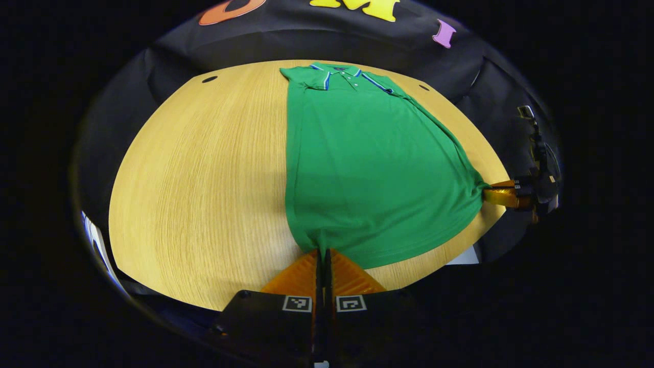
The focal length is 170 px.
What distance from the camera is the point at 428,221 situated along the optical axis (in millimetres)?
181

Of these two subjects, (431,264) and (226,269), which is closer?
(226,269)

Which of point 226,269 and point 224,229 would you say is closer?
point 226,269

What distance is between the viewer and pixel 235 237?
5.56 inches

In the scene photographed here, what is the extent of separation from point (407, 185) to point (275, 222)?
0.566 feet

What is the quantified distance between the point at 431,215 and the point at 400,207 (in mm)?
55

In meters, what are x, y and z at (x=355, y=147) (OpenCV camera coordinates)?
(0.041, -0.061, 0.218)

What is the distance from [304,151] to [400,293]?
194 millimetres

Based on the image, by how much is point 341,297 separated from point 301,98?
323mm

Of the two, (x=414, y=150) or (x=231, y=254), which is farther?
(x=414, y=150)

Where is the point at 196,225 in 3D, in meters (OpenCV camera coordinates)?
(-0.146, 0.050, 0.136)

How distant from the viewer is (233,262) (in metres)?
0.128

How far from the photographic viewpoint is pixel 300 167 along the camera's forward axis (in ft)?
0.627

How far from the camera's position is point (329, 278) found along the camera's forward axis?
95 millimetres

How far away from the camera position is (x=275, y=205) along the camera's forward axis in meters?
0.165

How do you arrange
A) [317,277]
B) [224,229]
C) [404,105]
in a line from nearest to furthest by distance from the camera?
[317,277], [224,229], [404,105]

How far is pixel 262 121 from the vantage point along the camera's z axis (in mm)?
223

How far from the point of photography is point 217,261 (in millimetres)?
124

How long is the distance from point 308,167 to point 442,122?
403 millimetres

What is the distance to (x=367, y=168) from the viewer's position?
20.4 cm

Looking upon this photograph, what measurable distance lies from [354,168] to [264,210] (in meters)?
0.121

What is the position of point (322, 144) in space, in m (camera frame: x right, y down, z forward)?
(-0.005, -0.064, 0.212)

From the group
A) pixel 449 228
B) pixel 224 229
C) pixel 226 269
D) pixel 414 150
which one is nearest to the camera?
pixel 226 269
